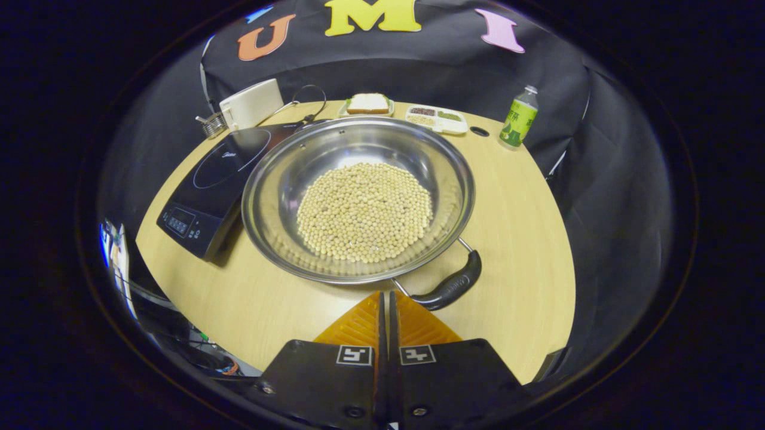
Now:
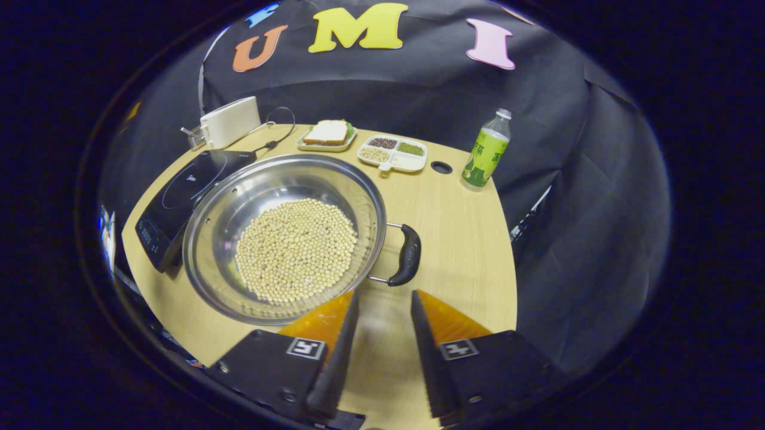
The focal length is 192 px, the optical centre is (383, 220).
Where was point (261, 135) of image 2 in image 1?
[290, 113]
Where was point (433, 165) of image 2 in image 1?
[472, 129]
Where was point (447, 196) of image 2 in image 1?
[492, 154]
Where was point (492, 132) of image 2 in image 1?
[523, 103]
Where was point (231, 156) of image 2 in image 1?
[273, 128]
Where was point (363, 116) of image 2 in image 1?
[391, 90]
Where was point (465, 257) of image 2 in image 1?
[523, 201]
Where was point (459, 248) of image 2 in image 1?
[517, 194]
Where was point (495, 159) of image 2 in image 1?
[528, 123]
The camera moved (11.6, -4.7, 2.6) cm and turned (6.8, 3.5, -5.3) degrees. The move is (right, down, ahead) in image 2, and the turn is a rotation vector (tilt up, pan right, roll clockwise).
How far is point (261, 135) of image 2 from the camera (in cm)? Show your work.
Same point in image 1: (290, 113)
Lens distortion: too large to triangulate
Depth by eye ~ 51.2 cm
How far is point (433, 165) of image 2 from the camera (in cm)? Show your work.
Same point in image 1: (472, 129)
Lens distortion: too large to triangulate
Depth by eye ~ 45.1 cm
